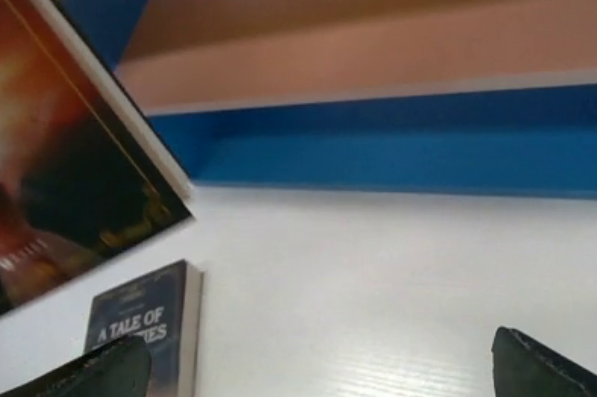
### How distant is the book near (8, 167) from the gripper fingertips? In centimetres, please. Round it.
roughly 16 cm

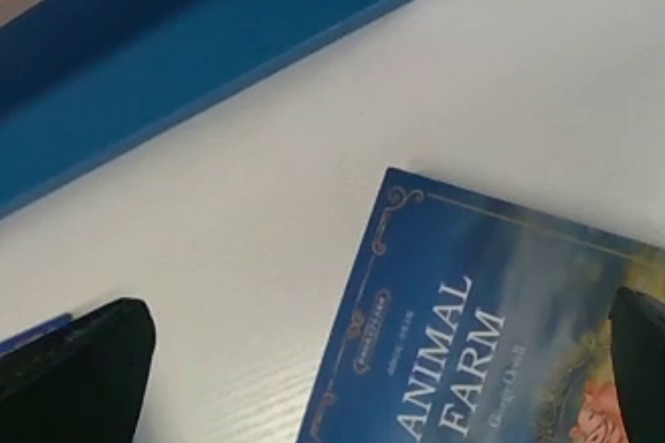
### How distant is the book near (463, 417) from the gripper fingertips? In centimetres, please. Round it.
roughly 20 cm

